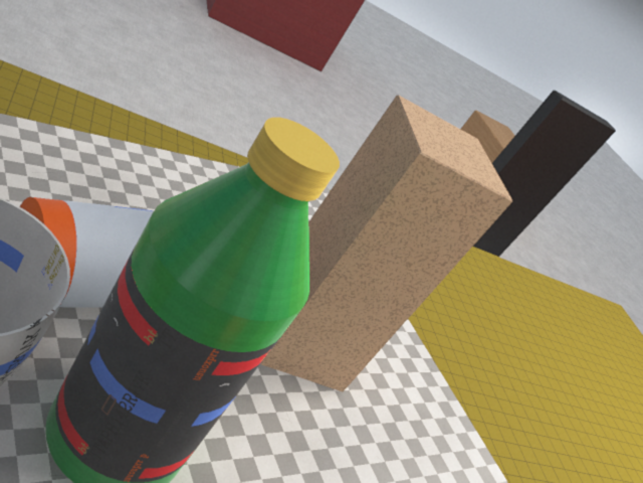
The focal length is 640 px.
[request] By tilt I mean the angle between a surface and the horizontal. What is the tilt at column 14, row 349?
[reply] 87 deg
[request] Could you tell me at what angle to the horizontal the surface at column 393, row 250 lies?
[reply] 90 deg
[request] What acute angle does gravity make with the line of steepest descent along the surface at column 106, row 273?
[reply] 27 deg
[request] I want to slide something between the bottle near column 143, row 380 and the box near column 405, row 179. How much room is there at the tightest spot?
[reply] 7.1 cm
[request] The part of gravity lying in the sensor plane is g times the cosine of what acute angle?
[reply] 29 deg
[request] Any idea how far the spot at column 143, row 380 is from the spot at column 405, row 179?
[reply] 15.9 cm
